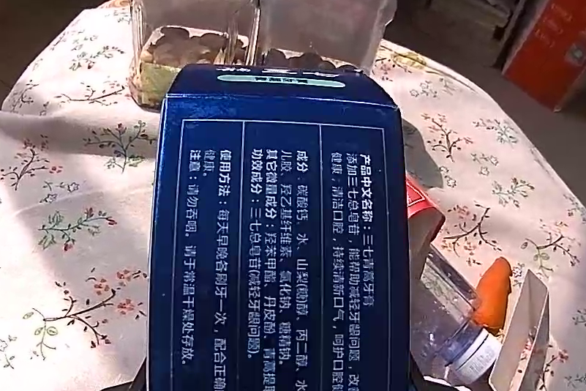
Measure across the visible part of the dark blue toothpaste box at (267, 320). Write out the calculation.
Physical size: about 5.4 cm
Edge pixels: (149, 316), (409, 325)
Size in the image = sqrt((409 - 149)^2 + (325 - 316)^2) = 260 px
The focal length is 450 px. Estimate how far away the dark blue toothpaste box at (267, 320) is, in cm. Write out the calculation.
Distance = focal length * physical size / size in the image = 450 * 5.4 / 260 = 9.3 cm
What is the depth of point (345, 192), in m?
0.095
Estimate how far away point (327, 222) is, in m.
0.093
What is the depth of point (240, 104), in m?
0.097
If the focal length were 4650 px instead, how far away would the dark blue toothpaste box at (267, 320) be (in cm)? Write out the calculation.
Distance = focal length * physical size / size in the image = 4650 * 5.4 / 260 = 96.6 cm
